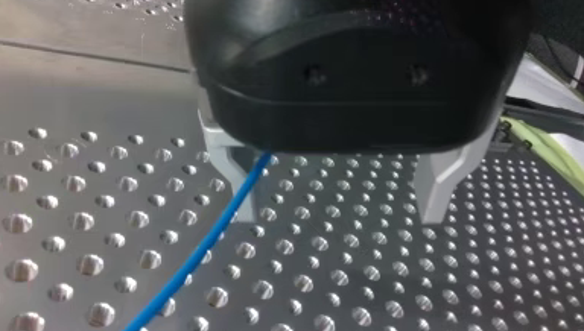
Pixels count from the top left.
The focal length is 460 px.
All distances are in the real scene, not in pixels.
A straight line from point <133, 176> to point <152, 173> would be 0.4 inches long.
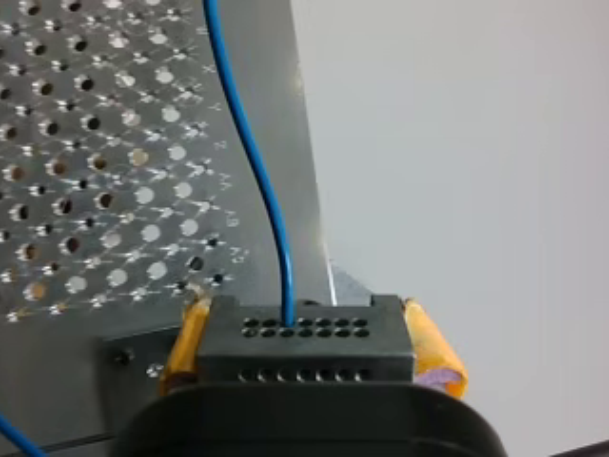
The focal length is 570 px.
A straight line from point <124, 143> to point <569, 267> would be 11.0 inches long.
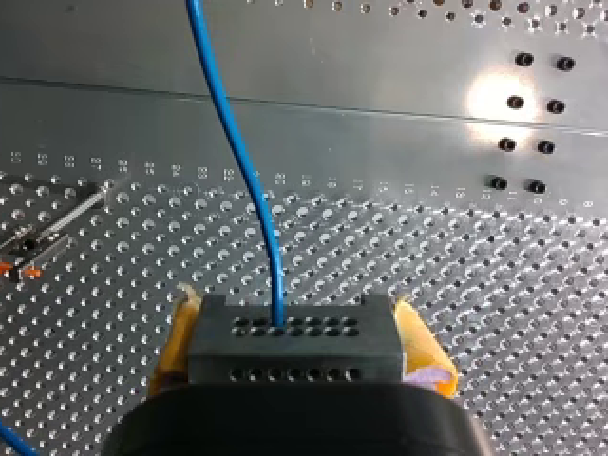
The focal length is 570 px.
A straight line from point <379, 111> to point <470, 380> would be 9.6 inches long.
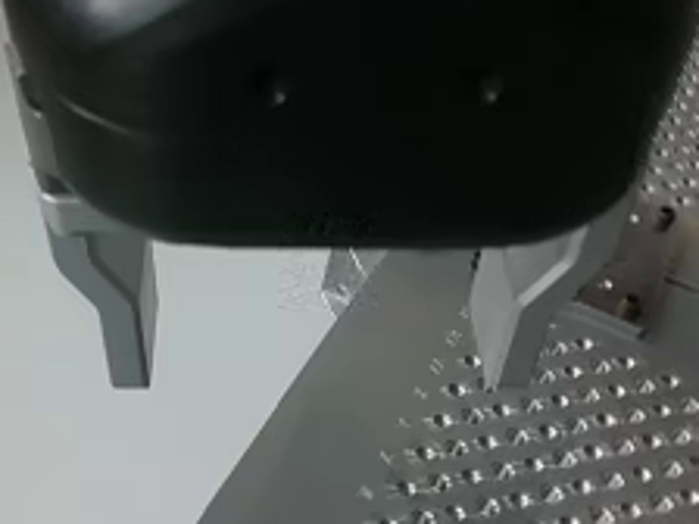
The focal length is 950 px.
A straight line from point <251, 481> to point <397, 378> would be 3.4 inches long.
